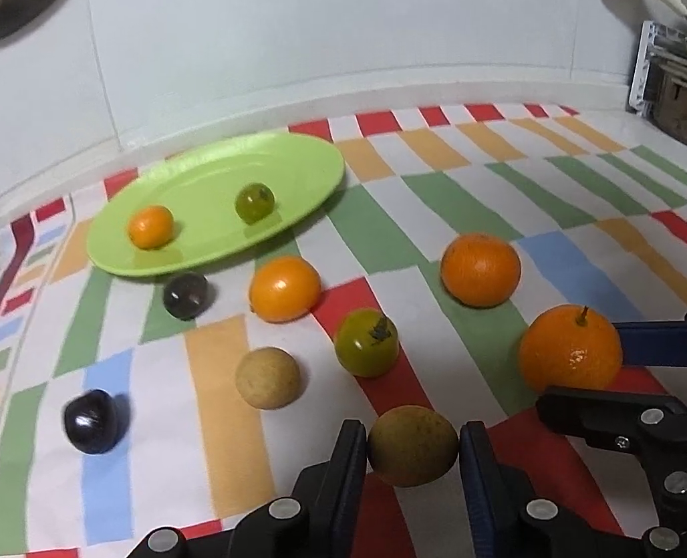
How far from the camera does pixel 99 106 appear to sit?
0.353 metres

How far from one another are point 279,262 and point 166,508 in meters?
0.129

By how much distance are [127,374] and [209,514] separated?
9.8 cm

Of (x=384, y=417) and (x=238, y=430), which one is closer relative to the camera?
(x=384, y=417)

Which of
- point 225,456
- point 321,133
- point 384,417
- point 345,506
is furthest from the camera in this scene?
point 321,133

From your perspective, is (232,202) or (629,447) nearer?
(629,447)

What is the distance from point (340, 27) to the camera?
1.260 ft

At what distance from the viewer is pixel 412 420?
0.110 metres

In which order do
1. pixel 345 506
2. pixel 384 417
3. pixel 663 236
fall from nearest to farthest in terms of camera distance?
pixel 345 506 < pixel 384 417 < pixel 663 236

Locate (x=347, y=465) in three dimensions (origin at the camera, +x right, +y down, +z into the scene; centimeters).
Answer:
(0.0, 4.4, 9.0)

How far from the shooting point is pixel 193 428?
16.8 cm

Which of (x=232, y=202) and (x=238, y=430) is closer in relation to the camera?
(x=238, y=430)

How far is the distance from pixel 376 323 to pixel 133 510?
0.135m

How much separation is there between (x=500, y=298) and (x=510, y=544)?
0.476ft

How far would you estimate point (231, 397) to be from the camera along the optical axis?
0.179m

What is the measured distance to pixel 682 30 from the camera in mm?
411

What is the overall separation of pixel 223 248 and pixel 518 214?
0.658 ft

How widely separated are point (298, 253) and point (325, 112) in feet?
0.774

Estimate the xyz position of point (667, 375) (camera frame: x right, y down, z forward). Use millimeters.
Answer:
(157, 44, 150)

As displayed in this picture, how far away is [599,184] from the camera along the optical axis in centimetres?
30.7

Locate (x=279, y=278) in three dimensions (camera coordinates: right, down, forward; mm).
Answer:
(-32, -1, 202)

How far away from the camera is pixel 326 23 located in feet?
1.239

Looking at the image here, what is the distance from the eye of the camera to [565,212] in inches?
10.64
